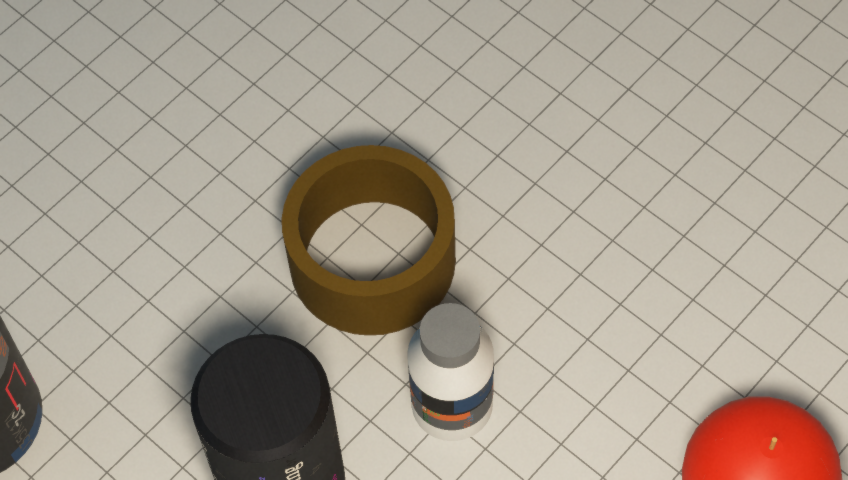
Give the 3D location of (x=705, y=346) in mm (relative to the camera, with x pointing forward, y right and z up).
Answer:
(985, 154, -58)

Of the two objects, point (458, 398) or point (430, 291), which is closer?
point (458, 398)

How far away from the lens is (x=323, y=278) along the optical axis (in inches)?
37.70

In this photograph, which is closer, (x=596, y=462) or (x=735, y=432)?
(x=735, y=432)

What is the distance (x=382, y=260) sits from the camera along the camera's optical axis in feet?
3.33

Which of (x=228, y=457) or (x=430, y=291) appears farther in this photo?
(x=430, y=291)

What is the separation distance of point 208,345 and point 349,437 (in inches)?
3.81

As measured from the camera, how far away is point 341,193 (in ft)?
3.34

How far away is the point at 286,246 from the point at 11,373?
160mm

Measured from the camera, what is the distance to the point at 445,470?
0.95m

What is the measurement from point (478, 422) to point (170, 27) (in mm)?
326

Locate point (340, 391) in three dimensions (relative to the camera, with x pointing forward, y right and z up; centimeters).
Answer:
(97.8, -4.5, -8.2)

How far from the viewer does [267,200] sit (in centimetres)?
103.7

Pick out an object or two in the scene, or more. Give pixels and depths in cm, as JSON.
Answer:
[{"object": "can", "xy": [266, 412], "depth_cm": 84.1}]

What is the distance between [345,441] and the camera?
0.96 m

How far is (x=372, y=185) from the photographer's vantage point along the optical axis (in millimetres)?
1018

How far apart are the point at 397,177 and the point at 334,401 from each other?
0.427ft

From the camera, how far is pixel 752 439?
881mm
